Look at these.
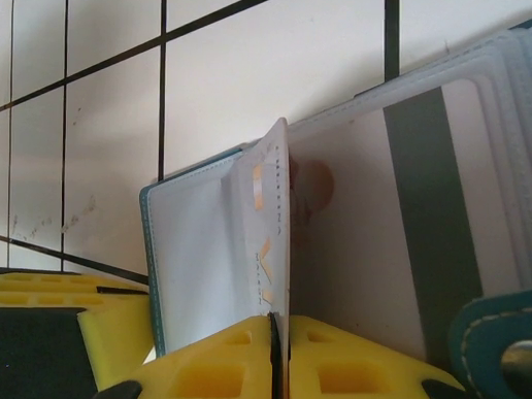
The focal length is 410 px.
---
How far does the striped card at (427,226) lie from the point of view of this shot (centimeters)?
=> 8.6
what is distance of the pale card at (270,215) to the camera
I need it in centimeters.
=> 10.2
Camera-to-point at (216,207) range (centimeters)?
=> 13.5
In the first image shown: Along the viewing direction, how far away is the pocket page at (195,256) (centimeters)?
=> 14.2
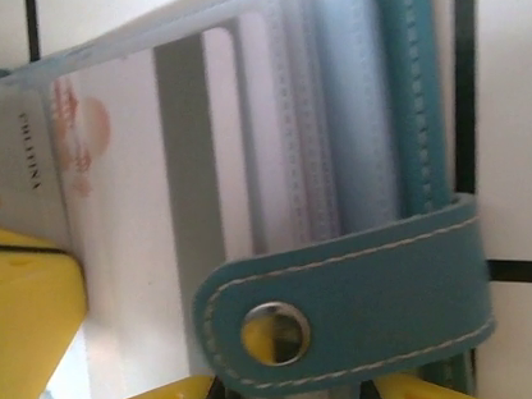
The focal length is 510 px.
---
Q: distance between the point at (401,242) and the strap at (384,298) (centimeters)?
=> 0.9
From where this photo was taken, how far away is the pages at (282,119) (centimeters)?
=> 8.5
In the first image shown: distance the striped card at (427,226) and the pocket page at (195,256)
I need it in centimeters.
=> 8.3
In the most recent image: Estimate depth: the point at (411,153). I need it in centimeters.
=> 8.6
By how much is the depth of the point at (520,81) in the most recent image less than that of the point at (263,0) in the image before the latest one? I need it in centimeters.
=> 4.4
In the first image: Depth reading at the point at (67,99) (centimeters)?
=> 23.0
